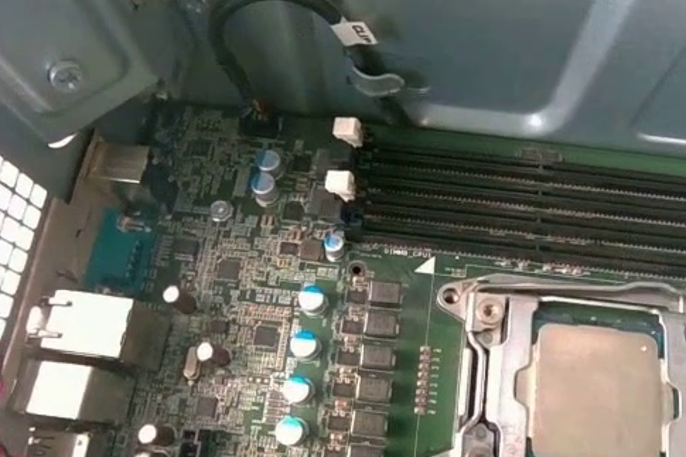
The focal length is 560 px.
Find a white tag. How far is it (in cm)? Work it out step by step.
Position in the image: (350, 33)
Edges: (336, 33), (371, 31)
Span in the image = sqrt((371 - 336)**2 + (33 - 31)**2) = 35 px
Actual span ~ 1.1 cm
Distance = focal length * actual span / span in the image = 560 * 1.1 / 35 = 17.6 cm
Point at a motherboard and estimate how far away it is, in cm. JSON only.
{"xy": [321, 388], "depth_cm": 17.7}
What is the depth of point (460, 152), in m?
0.199
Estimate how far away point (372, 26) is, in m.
0.166
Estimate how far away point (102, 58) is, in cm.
13.7
